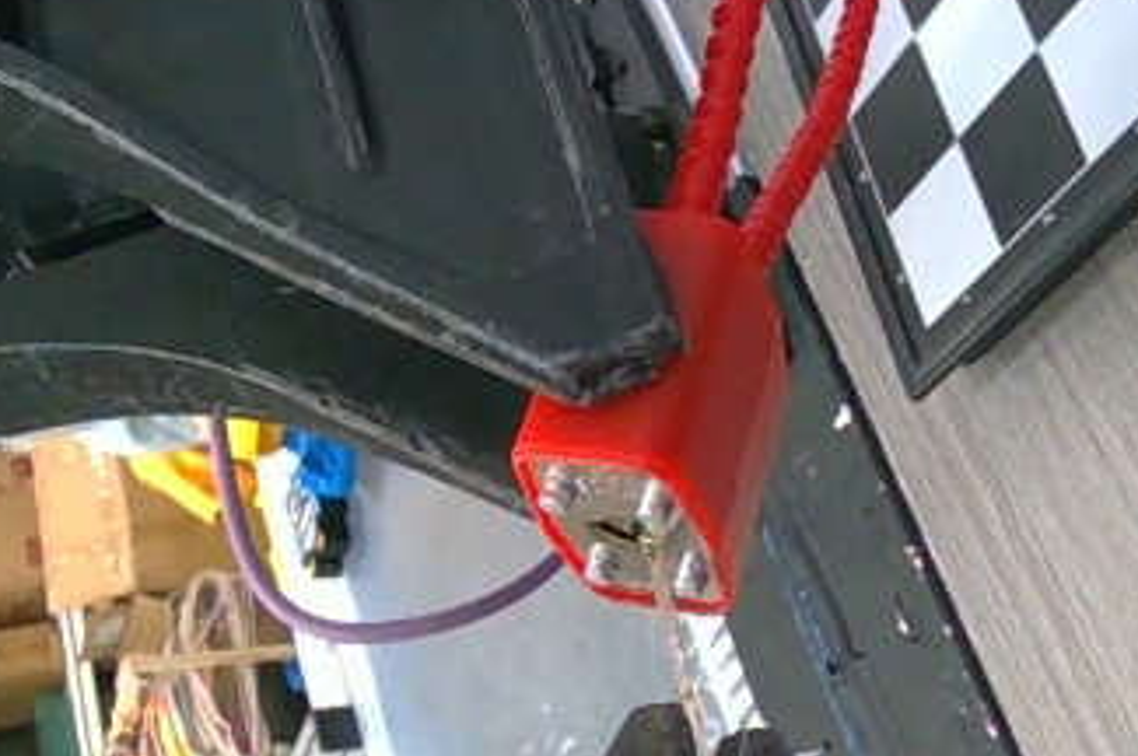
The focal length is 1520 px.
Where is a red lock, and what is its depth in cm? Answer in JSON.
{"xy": [639, 467], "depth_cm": 14.2}
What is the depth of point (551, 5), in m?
0.157
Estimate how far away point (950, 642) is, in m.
0.446
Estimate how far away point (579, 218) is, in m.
0.147
